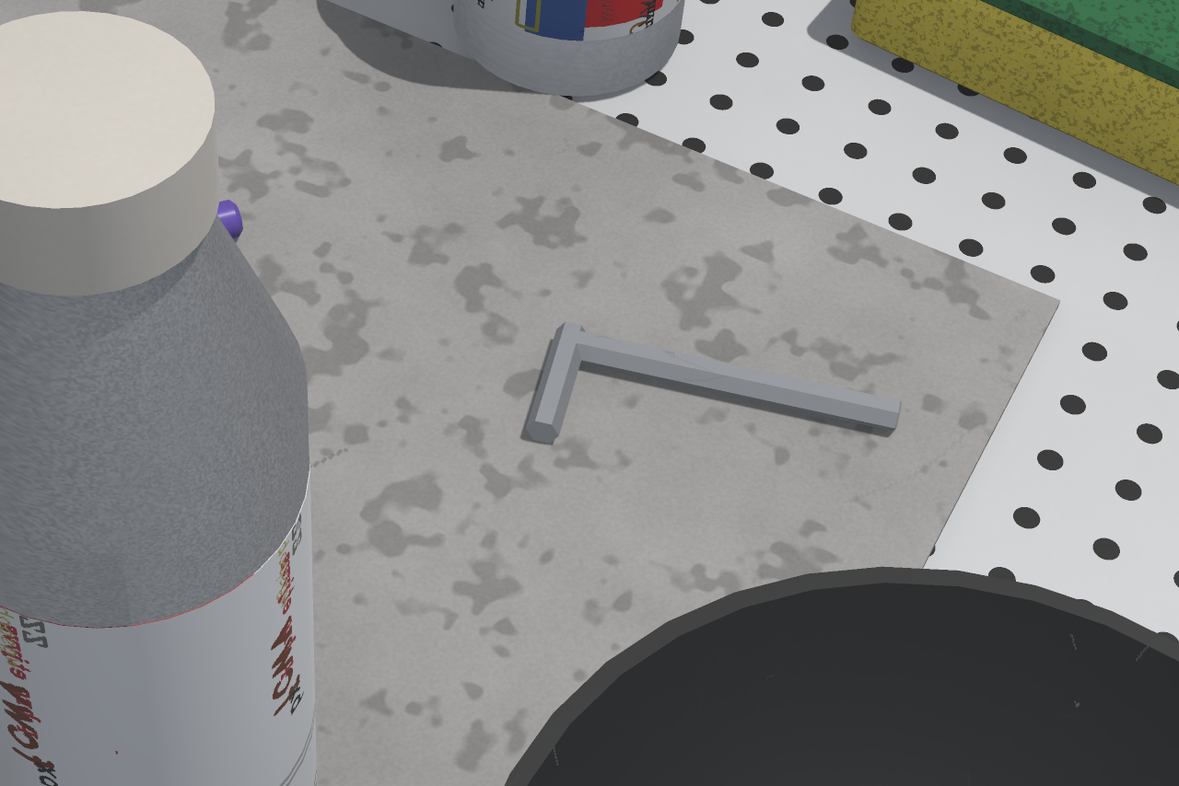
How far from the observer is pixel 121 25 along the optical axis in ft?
0.806

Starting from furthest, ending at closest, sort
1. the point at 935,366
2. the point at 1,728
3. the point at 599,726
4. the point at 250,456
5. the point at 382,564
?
the point at 935,366 → the point at 382,564 → the point at 599,726 → the point at 1,728 → the point at 250,456

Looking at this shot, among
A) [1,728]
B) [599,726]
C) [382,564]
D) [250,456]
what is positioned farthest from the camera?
[382,564]

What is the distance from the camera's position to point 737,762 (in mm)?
347

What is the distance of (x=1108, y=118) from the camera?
0.463 metres

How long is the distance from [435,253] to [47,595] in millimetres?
182

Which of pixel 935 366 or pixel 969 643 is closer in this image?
pixel 969 643

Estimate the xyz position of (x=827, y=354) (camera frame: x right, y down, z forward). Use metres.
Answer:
(0.045, -0.007, 0.427)

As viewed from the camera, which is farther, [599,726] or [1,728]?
[599,726]

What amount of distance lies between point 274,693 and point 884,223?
198mm

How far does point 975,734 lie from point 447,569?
94 millimetres

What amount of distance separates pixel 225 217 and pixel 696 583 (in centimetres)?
11.5

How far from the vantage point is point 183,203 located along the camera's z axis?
236 mm

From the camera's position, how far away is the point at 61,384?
0.246 m

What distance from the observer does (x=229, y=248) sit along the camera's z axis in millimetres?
258

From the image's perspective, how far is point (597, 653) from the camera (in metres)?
0.379

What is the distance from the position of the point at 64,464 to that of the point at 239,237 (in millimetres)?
187

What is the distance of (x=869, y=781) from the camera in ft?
1.159

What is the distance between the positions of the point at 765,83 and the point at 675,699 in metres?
0.179

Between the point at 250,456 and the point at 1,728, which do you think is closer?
the point at 250,456

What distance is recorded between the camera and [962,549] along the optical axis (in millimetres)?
402

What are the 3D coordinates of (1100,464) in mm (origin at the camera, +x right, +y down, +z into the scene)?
(94, 13, 417)

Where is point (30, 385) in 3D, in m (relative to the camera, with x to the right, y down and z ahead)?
(-0.061, -0.001, 0.246)
